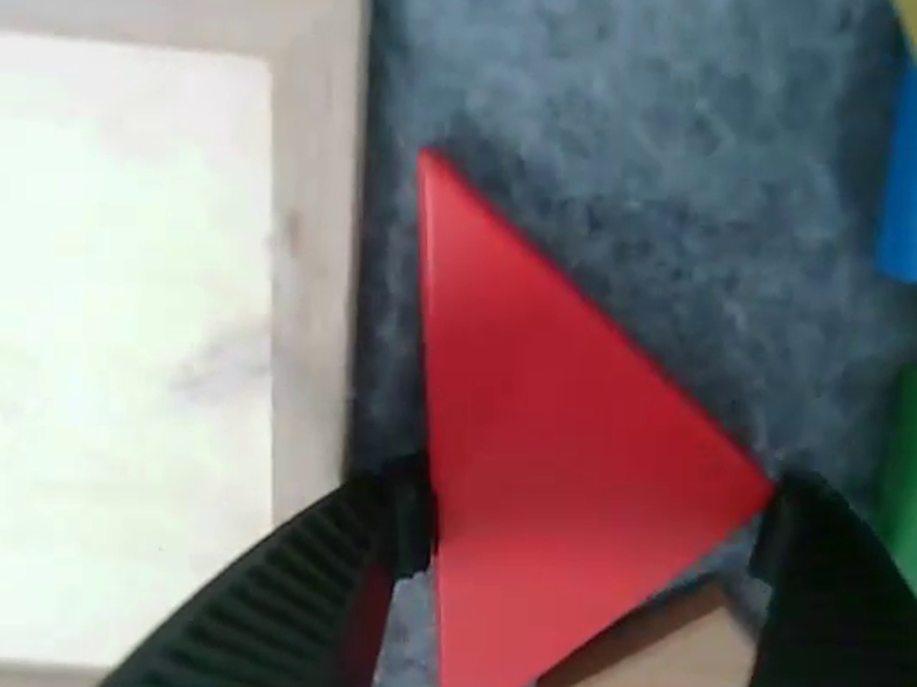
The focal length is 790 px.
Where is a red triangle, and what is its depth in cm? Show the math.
Location: (558, 429)
Edge pixels: (429, 444), (723, 432)
Span in the image = sqrt((723 - 429)^2 + (444 - 432)^2) = 294 px
Real span ≈ 4.0 cm
Depth = focal length * real span / span in the image = 790 * 4.0 / 294 = 10.7 cm
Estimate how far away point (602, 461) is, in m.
0.109
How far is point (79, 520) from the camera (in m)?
0.121
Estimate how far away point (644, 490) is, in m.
0.110
